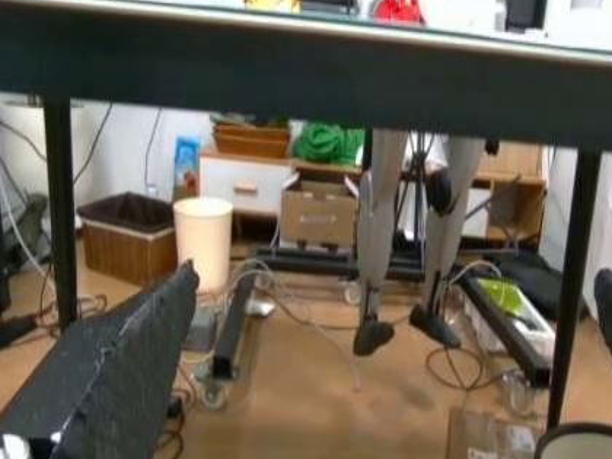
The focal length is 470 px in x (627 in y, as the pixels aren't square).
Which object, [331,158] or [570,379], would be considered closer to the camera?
[570,379]

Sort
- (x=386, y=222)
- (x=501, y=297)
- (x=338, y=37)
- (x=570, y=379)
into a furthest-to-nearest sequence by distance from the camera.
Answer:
(x=501, y=297), (x=570, y=379), (x=386, y=222), (x=338, y=37)

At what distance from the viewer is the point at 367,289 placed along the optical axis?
1.307 meters

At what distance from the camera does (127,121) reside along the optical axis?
8.990ft

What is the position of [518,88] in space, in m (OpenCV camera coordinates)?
(0.128, -0.064, 0.279)

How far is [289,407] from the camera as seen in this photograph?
143.2 cm

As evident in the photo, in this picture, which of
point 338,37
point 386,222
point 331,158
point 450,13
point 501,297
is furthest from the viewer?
point 331,158

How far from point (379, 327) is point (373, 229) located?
0.697 feet

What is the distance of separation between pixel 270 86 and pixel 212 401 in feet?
3.966

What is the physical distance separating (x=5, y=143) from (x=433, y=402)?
2.124 meters

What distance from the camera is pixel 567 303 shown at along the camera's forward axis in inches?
41.89

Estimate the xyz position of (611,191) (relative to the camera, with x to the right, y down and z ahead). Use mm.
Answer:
(1266, -120, 1857)

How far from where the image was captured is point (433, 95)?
28.6cm

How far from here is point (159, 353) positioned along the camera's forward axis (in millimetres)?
101

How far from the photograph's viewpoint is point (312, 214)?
2264mm

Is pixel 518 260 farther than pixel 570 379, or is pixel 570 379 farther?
pixel 518 260

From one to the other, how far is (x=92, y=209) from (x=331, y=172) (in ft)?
3.696

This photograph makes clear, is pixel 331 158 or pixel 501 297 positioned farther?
pixel 331 158

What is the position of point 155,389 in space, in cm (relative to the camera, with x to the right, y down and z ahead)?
(-3.1, 2.5, 9.9)

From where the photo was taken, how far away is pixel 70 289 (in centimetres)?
112.2

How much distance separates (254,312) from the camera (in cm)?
194.8

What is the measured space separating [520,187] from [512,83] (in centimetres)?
248.1

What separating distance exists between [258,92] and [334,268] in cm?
179.1
